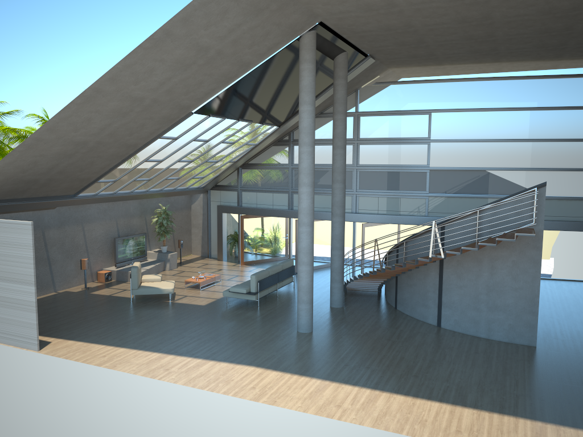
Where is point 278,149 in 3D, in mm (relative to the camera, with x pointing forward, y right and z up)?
(18958, -481, 2597)

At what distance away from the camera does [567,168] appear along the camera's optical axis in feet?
50.9

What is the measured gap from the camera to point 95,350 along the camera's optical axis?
35.3 ft

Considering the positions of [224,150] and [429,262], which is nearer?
[429,262]

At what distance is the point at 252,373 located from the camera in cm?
963

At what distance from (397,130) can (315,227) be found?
15.4 feet

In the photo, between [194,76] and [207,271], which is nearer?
[194,76]

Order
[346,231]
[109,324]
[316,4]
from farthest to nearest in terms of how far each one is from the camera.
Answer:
[346,231]
[109,324]
[316,4]

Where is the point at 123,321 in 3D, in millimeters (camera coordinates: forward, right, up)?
(12704, -4233, -2600)

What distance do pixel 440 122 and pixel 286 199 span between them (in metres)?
6.17

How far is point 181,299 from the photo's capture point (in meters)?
14.9

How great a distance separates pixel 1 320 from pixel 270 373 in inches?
242

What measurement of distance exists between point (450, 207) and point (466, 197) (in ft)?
1.95

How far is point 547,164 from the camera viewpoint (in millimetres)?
15683

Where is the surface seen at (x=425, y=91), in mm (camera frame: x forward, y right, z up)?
(16491, 4379, 4156)

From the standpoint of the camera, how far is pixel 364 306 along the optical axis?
14161mm

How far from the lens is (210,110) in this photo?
42.7ft

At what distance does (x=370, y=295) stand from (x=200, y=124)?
712cm

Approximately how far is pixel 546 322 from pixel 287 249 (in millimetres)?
10624

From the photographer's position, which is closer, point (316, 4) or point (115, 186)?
point (316, 4)

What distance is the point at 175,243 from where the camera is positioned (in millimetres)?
20879

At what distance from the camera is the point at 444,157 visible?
1649 centimetres

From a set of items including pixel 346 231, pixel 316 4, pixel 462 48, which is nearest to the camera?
pixel 316 4
